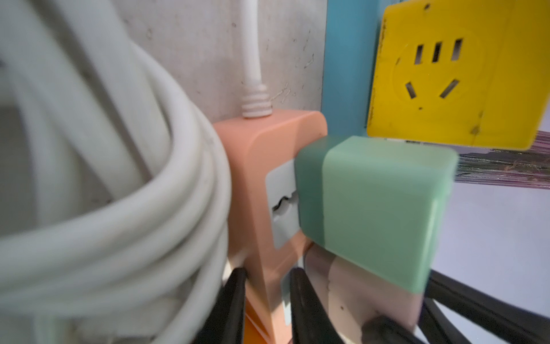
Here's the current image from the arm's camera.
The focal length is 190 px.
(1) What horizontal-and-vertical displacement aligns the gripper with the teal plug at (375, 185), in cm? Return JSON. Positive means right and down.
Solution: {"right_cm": 3.1, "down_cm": -5.8}
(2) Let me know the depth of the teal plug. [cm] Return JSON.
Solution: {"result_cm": 5.8}
